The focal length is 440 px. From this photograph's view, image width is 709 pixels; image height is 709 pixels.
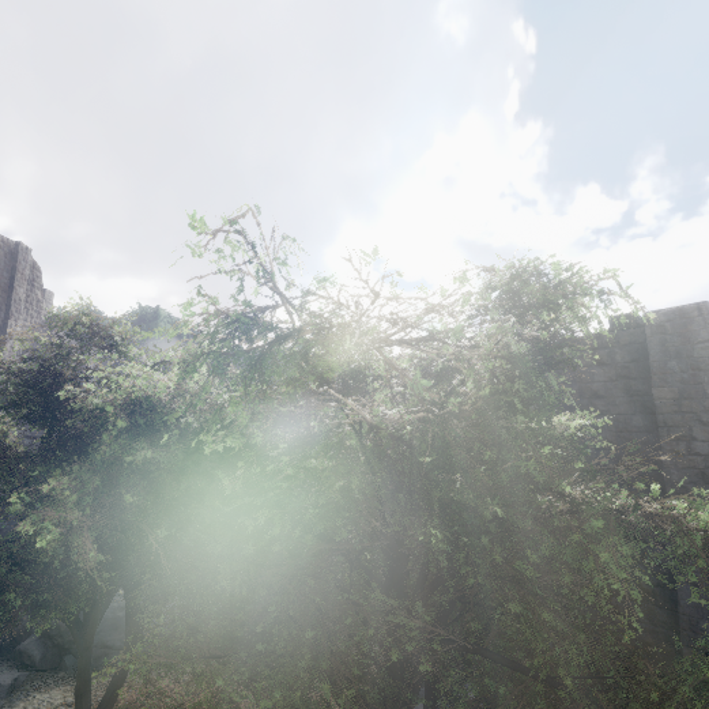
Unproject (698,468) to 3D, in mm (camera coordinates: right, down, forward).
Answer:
(7986, 2732, 10642)

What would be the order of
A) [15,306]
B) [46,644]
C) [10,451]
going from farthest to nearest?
[15,306] > [46,644] > [10,451]

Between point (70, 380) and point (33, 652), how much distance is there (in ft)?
38.4

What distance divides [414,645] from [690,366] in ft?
32.6

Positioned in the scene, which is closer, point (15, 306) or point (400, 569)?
point (400, 569)

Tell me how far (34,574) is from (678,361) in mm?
15455

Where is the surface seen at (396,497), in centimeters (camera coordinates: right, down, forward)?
(40, 145, 432)

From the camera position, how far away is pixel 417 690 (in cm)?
657

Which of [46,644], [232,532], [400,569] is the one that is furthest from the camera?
[46,644]

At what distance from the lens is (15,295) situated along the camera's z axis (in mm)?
30685

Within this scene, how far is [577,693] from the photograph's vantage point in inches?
201

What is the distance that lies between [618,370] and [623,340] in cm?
84

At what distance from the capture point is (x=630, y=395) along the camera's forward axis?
12298 millimetres

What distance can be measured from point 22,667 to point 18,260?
2821 centimetres

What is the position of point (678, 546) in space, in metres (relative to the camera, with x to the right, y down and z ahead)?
(3.24, 1.96, 4.52)

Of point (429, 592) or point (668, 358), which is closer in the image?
point (429, 592)

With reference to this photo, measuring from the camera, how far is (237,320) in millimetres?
2812

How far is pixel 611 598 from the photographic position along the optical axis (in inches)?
459

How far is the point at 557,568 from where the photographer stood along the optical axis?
19.2ft

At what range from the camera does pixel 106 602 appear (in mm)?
10393

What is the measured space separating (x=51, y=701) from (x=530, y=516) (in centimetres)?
1621

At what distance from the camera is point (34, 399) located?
911 centimetres
